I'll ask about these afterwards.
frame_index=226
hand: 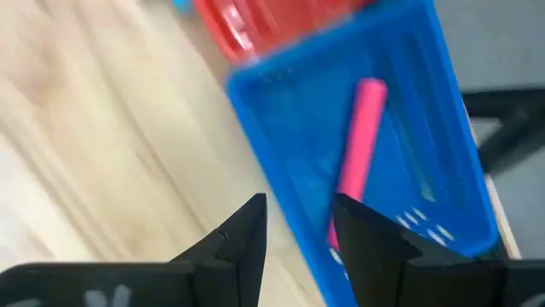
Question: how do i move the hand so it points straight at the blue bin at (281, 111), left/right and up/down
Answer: left 0.5 centimetres, then up 1.6 centimetres

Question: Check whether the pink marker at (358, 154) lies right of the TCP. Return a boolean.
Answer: true

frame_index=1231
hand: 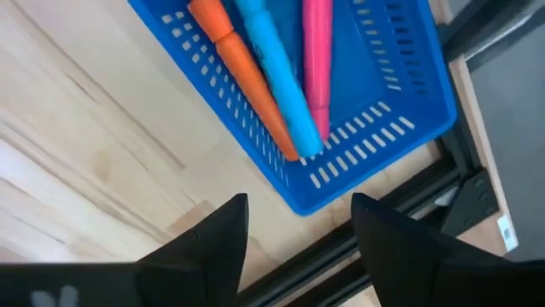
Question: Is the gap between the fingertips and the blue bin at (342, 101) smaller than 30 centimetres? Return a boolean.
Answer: true

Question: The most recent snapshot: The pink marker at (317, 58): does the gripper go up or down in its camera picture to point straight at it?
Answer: up

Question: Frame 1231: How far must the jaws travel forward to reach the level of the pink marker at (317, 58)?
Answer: 8.8 centimetres

